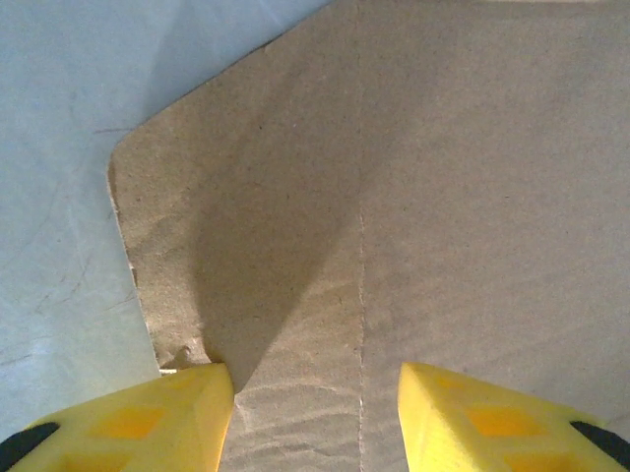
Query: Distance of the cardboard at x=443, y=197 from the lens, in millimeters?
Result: 95 mm
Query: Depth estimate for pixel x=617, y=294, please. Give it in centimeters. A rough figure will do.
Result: 14 cm
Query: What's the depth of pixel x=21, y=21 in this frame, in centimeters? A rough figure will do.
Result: 5 cm
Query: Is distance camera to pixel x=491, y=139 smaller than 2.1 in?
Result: no
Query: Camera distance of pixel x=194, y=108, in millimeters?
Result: 67 mm
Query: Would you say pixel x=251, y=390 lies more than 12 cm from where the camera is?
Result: no
